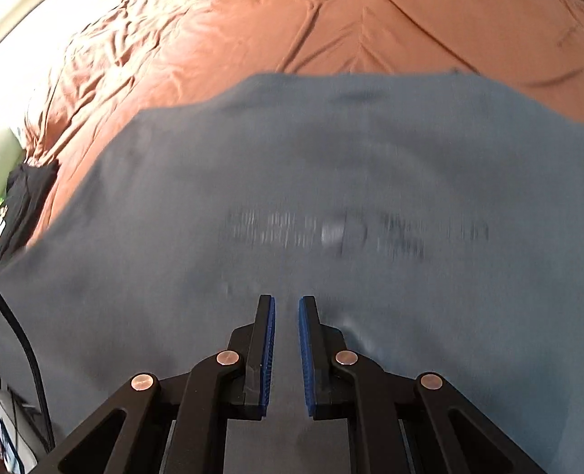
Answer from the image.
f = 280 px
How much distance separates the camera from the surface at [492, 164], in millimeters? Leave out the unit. 151
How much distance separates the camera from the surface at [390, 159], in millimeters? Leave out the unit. 171
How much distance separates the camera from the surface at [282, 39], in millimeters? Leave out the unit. 307
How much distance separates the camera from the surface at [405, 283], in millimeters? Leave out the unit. 140
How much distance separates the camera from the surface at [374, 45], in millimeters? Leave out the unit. 258
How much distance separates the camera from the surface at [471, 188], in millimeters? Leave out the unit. 152
